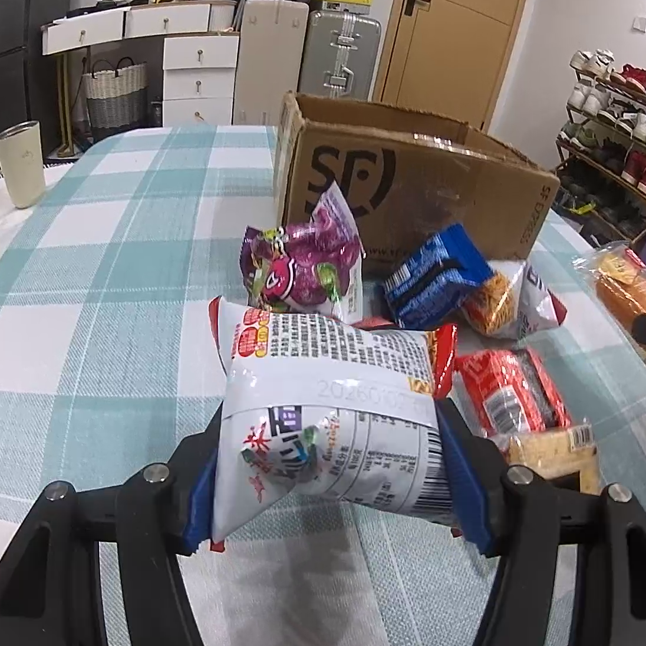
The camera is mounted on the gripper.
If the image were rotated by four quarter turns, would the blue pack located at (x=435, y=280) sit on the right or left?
Right.
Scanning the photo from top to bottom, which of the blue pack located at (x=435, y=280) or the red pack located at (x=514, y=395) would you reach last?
The red pack.
